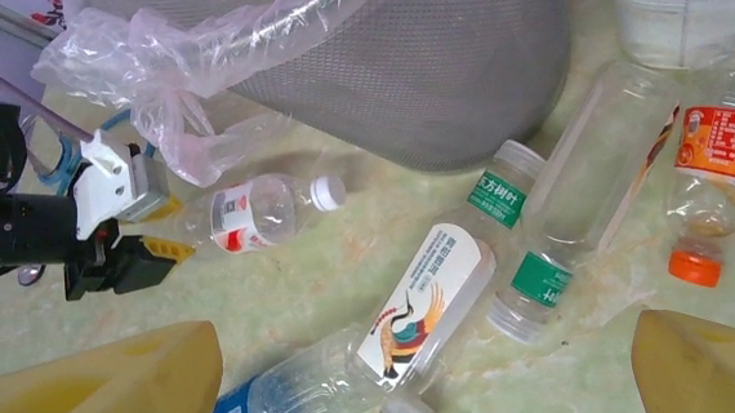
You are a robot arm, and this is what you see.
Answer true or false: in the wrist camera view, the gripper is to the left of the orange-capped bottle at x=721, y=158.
true
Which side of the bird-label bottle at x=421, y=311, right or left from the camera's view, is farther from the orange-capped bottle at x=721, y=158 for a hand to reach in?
left
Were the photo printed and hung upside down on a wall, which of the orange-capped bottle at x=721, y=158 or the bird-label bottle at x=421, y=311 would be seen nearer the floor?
the orange-capped bottle
